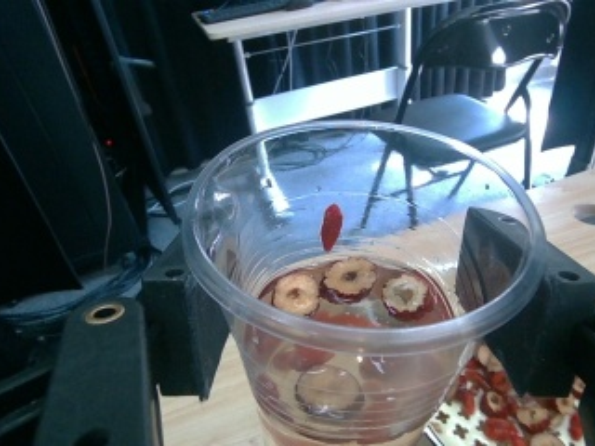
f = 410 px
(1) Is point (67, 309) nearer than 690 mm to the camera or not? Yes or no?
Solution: no
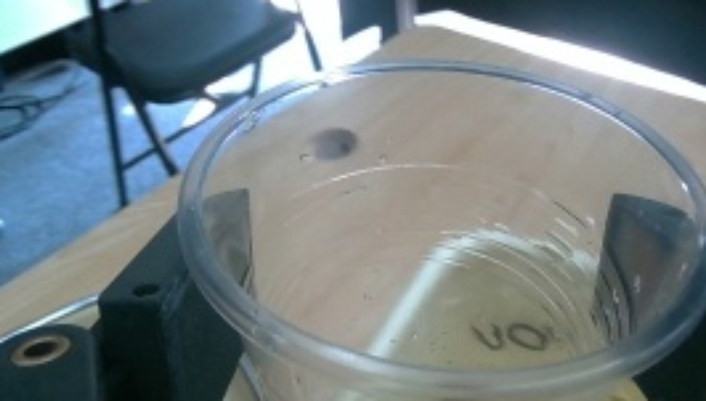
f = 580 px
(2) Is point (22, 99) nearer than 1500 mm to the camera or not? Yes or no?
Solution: no
